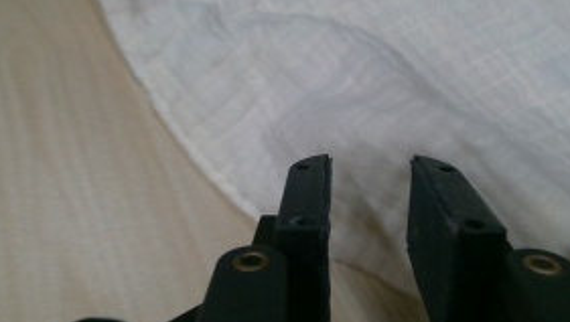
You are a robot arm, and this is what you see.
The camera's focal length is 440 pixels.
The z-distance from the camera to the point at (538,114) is 15.3 centimetres.
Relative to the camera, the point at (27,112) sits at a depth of 18.1 centimetres.
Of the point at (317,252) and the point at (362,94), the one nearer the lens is the point at (317,252).
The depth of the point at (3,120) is 18.0 centimetres.
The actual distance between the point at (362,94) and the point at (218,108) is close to 5.5 centimetres.
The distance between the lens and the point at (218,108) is 17.0 centimetres.
